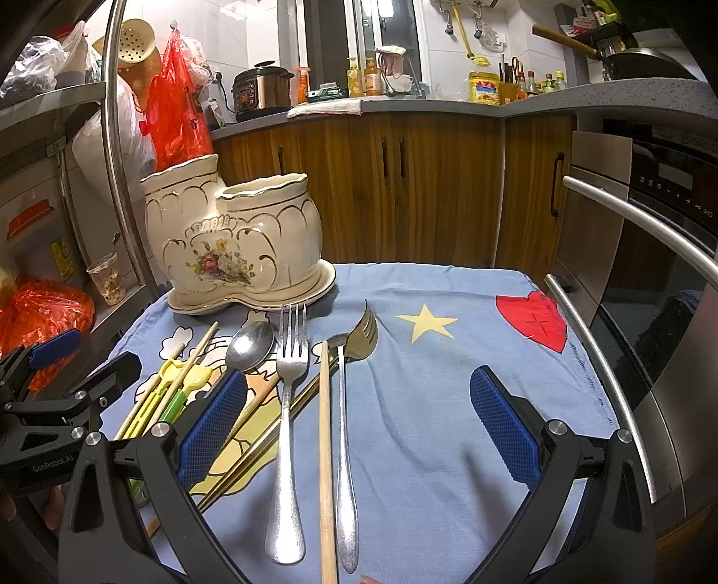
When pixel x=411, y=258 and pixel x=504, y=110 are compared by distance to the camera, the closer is pixel x=504, y=110.
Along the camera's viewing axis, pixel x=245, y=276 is 8.5 inches out.
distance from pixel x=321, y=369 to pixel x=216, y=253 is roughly 5.1 inches
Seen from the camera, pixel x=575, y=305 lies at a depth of 16.3 inches.
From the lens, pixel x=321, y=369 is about 7.1 inches away.
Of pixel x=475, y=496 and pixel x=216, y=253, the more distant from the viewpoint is pixel x=216, y=253.
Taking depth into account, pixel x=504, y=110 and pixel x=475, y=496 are 37.9 inches apart.
